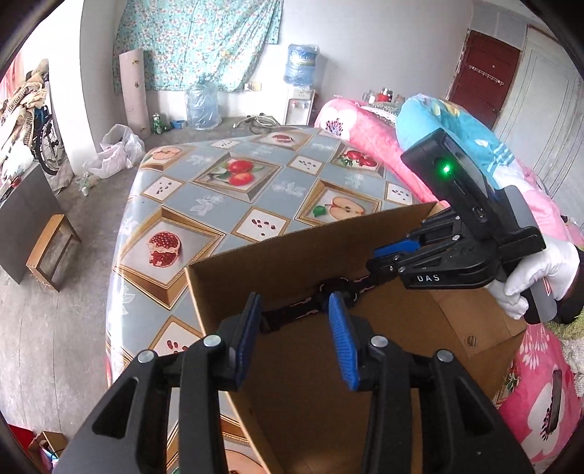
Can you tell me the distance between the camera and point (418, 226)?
0.268 m

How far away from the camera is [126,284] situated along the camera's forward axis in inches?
8.99

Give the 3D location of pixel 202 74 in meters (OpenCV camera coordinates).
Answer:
(-0.719, -1.372, 1.293)

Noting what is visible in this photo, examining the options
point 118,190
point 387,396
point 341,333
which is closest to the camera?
point 387,396

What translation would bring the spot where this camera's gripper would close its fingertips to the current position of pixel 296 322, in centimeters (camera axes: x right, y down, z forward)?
(0.5, 5.2, 11.1)

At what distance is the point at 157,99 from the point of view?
1.307 metres

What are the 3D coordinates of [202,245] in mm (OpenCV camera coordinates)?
(-122, 0, 288)

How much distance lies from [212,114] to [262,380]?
1.886m

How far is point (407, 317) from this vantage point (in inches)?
10.36

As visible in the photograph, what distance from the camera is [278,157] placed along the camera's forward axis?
0.460 m

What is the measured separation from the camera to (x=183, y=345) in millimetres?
203

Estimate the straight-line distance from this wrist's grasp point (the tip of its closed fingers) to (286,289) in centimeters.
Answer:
10.7

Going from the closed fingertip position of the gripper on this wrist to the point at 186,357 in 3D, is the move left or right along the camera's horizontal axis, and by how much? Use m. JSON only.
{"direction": "left", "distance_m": 0.038}

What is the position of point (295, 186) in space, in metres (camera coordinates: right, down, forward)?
(0.005, -0.108, 0.399)

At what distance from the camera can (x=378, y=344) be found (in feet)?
0.255

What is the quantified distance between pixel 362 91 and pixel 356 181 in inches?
78.49

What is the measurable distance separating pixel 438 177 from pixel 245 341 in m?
0.149

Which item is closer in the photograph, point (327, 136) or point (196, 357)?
point (196, 357)

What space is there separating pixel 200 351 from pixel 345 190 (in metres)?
0.398

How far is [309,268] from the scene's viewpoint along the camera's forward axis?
0.227m

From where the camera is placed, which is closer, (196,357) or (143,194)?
(196,357)

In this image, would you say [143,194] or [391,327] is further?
[143,194]

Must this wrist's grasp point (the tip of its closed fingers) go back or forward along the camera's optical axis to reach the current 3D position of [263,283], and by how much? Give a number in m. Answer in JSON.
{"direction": "forward", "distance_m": 0.080}

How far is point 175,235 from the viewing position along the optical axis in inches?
11.44

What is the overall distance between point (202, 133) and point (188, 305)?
5.531 feet

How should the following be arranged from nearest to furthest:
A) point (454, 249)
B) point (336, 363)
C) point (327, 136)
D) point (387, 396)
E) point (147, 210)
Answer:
point (387, 396) < point (454, 249) < point (336, 363) < point (147, 210) < point (327, 136)

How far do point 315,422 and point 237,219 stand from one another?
28.6cm
